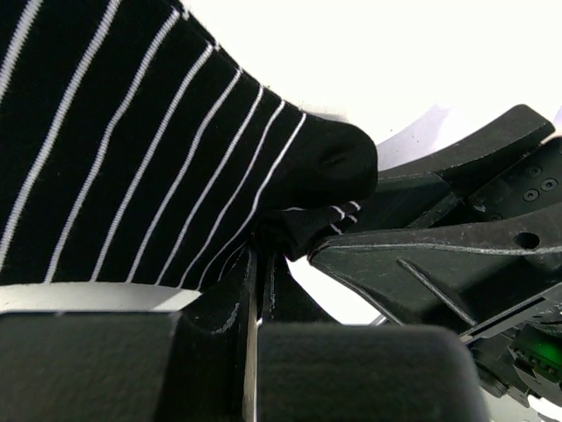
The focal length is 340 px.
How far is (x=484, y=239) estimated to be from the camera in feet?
0.420

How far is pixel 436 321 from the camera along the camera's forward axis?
153 millimetres

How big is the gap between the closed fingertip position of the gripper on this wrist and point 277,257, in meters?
0.023

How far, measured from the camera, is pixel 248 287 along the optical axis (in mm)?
95

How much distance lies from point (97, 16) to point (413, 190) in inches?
5.55

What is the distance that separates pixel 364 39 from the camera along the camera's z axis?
13.6 centimetres

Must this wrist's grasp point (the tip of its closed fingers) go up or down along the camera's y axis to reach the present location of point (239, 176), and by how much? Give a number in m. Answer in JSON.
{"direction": "up", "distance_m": 0.031}

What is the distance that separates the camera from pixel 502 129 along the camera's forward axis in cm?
16.2

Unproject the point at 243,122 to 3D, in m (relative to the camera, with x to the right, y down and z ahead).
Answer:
(-0.012, -0.029, 0.111)

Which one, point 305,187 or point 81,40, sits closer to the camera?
point 81,40

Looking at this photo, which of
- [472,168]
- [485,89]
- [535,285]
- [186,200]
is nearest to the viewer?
[186,200]

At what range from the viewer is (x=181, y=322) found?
3.8 centimetres

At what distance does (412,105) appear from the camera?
0.616 feet

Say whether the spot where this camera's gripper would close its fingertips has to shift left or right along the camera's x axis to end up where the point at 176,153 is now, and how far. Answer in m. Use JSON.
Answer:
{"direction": "left", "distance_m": 0.025}

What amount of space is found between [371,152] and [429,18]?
0.072 metres

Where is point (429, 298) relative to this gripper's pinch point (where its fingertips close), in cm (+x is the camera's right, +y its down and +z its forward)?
(7.2, 2.0, 0.1)

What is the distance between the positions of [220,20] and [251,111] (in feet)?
0.090

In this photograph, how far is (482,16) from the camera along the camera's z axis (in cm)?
18.9

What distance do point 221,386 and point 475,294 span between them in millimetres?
129

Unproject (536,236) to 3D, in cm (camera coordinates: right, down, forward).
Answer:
(9.4, 0.8, 12.4)

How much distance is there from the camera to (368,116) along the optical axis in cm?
16.5

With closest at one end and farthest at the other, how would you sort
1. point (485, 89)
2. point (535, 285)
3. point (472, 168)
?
point (535, 285) → point (472, 168) → point (485, 89)

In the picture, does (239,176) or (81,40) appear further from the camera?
(239,176)

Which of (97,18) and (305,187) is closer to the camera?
(97,18)

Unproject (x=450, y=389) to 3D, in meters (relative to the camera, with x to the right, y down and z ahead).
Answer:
(0.014, 0.015, 0.029)

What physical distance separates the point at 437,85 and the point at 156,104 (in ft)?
0.554

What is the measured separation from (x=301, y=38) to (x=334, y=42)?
1.7 cm
